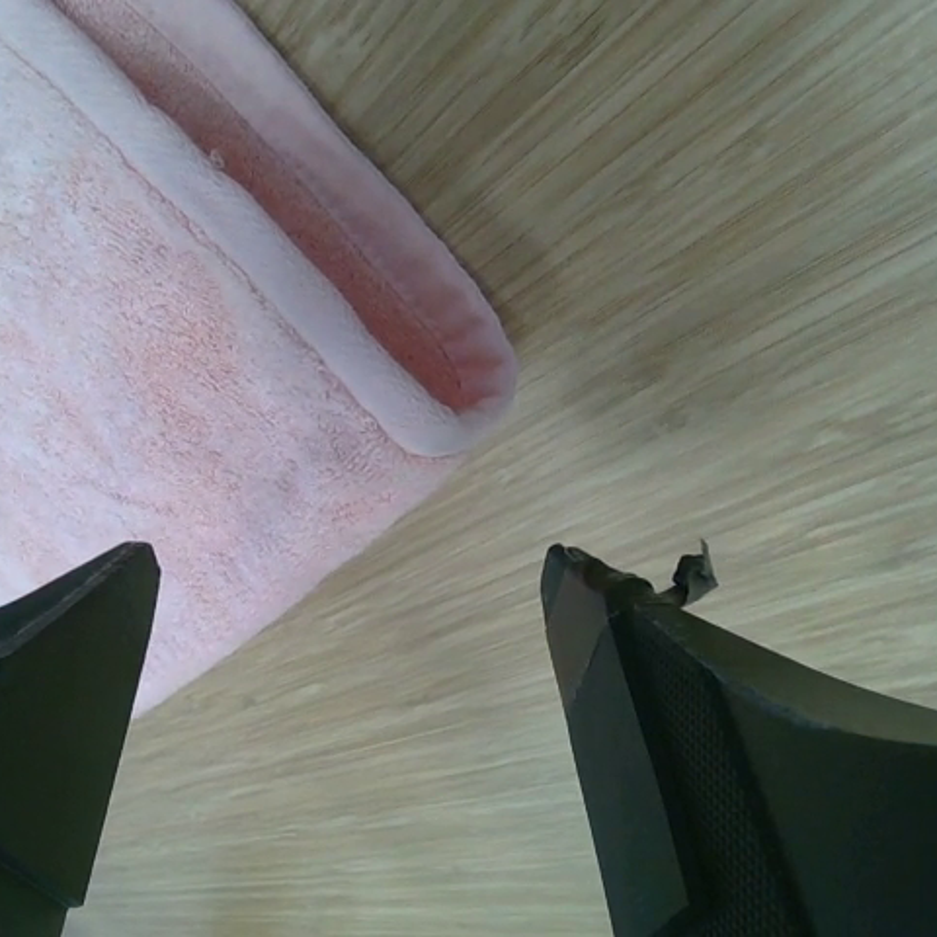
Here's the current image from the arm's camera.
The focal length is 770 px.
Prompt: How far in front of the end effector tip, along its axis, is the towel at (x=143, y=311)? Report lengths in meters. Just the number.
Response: 0.073

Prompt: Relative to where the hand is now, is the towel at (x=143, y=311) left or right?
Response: left

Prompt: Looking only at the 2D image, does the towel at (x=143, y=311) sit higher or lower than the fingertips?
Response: higher

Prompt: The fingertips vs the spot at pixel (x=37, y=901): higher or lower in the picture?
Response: higher

